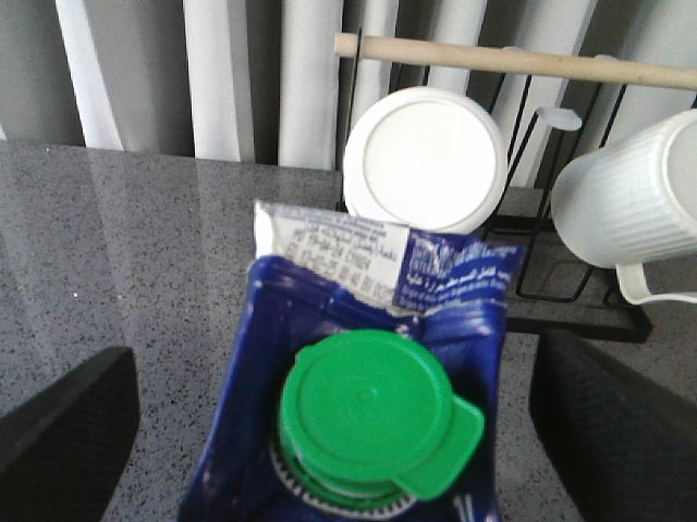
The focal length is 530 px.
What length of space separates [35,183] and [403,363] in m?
0.47

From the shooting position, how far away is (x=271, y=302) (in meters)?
0.11

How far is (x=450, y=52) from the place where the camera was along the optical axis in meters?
0.32

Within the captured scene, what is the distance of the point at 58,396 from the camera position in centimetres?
7.8

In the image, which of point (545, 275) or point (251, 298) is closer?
point (251, 298)

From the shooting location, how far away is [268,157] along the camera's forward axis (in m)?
0.54

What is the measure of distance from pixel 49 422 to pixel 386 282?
7.3 centimetres

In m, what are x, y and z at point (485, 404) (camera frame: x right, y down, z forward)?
(0.025, 0.031, 0.099)

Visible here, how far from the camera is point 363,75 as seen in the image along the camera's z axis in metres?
0.44

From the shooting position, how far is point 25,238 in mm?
409

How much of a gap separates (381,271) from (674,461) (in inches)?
2.74

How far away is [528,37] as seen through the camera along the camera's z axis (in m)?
0.45

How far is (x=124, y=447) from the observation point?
89 millimetres

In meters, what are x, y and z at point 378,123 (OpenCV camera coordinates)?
(0.015, -0.060, 0.280)

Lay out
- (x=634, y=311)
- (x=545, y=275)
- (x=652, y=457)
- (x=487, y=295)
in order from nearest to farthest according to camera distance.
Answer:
(x=652, y=457)
(x=487, y=295)
(x=634, y=311)
(x=545, y=275)

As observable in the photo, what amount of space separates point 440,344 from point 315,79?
381 mm

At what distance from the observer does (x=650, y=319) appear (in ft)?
1.33

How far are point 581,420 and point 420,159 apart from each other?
20.4 cm

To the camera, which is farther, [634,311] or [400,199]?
[634,311]

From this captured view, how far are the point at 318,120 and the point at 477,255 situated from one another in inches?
15.10

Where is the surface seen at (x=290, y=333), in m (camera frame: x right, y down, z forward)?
(-0.012, 0.020, 0.108)

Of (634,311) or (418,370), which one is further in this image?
(634,311)

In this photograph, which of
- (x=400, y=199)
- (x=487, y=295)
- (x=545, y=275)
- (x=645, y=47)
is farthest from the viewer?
(x=645, y=47)
